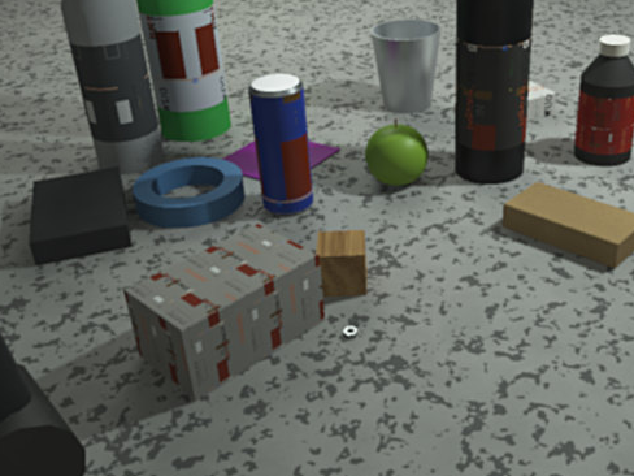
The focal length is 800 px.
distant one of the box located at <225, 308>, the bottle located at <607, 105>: the bottle
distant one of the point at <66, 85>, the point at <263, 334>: the point at <66, 85>
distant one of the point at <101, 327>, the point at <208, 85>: the point at <208, 85>
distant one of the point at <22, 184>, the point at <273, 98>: the point at <22, 184>
